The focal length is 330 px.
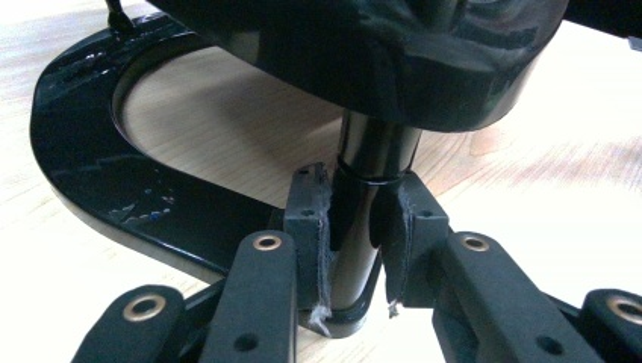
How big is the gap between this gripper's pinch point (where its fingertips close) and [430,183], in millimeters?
89

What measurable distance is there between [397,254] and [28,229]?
0.157 metres

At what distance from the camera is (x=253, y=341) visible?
0.050 metres

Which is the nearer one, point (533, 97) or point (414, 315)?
point (414, 315)

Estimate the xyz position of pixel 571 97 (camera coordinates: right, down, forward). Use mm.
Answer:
(216, -73, 281)

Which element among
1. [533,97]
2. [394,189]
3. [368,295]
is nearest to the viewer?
[394,189]

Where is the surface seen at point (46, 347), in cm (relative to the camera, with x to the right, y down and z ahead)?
(-9.3, 5.6, 11.1)

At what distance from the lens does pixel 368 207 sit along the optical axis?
8.5cm

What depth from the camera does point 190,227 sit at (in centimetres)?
13.3

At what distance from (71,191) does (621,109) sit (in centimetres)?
39.1

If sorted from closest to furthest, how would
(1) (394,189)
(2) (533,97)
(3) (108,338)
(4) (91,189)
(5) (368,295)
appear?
1. (3) (108,338)
2. (1) (394,189)
3. (5) (368,295)
4. (4) (91,189)
5. (2) (533,97)

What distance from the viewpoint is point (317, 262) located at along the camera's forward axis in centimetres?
7.8

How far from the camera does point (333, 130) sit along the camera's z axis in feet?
0.695

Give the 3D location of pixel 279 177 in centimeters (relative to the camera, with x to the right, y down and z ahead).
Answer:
(-2.2, -0.2, 17.7)

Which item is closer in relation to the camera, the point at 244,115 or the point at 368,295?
the point at 368,295

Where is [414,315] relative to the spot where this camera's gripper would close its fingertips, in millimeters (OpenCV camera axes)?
(27, 46, 17)

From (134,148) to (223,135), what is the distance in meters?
0.051

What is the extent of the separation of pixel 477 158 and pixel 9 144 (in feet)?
0.876

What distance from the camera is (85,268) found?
13.1cm

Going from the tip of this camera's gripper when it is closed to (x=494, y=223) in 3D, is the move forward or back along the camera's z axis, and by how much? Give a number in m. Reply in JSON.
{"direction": "forward", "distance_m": 0.056}

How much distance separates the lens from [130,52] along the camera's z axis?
0.735 ft

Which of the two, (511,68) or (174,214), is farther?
(174,214)

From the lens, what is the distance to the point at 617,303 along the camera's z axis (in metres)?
0.059

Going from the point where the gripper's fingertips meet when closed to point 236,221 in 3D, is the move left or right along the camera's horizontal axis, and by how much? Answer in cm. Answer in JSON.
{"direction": "left", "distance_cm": 4.5}

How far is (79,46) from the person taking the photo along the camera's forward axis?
0.219 meters

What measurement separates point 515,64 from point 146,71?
0.809 ft
